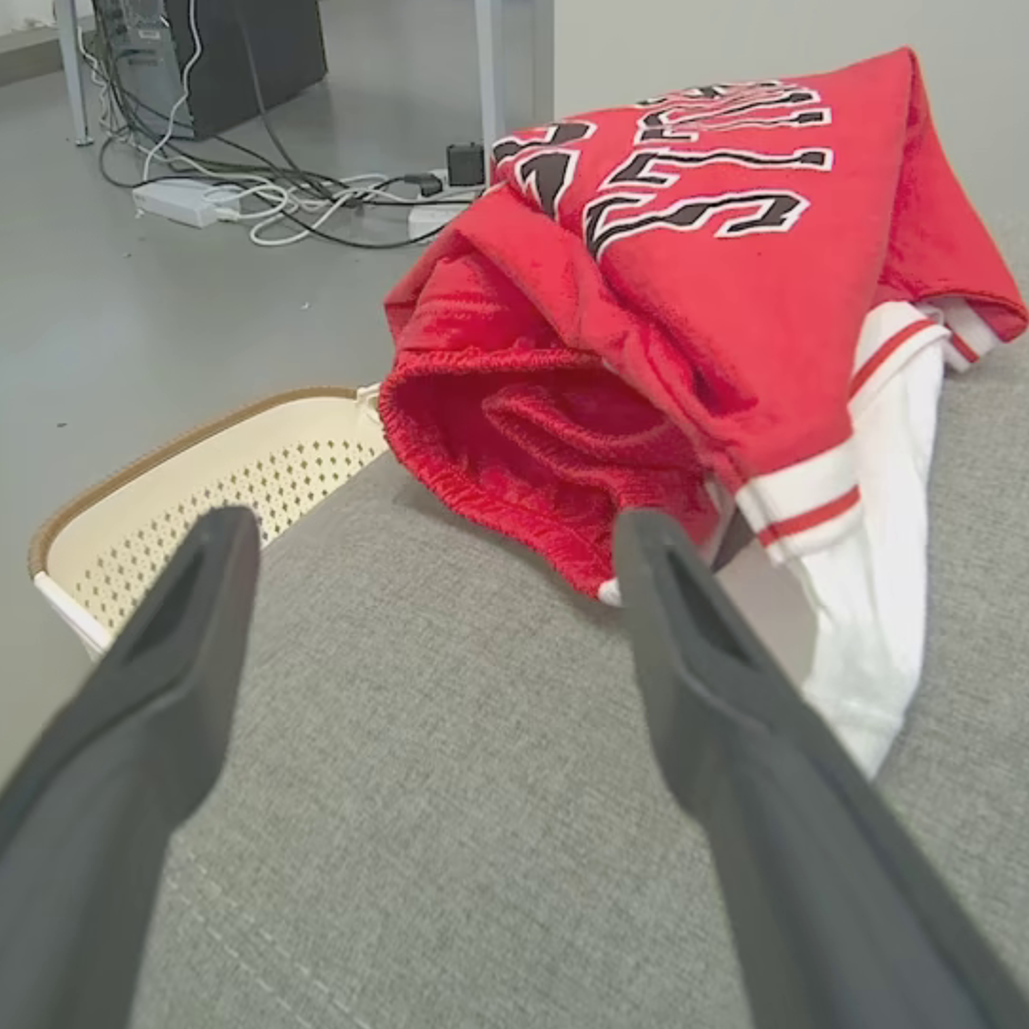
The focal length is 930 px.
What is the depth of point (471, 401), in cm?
28.1
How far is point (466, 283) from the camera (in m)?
0.28
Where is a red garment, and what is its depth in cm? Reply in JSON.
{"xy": [640, 297], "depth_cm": 23.9}
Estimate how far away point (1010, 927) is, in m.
0.18
